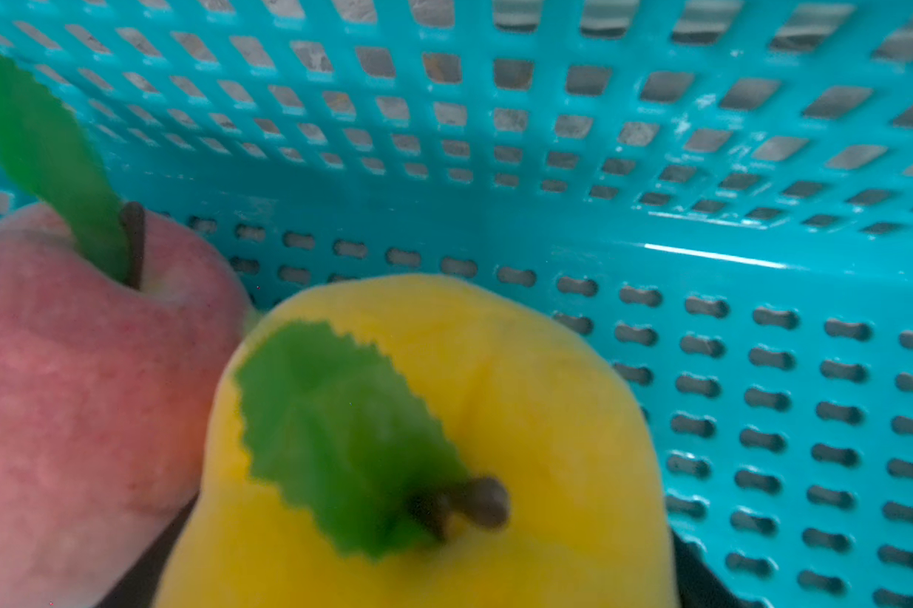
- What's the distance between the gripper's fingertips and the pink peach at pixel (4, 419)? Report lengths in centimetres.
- about 7.0cm
